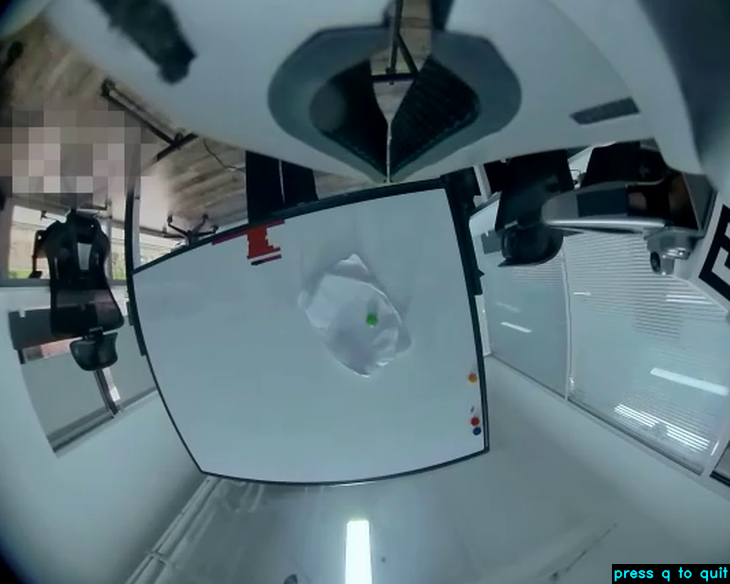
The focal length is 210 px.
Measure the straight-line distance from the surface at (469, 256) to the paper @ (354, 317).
0.35 metres.

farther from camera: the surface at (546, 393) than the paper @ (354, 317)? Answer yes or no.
Yes.

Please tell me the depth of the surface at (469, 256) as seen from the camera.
0.51 metres.

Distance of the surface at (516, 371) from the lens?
1.94 metres.

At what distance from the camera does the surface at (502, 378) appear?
2.24 metres.

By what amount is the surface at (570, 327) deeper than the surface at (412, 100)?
1.06 metres.

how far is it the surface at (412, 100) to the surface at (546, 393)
2.46 metres.

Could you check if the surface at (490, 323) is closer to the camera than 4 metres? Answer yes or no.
Yes.

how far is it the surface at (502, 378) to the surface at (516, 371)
0.37 metres.

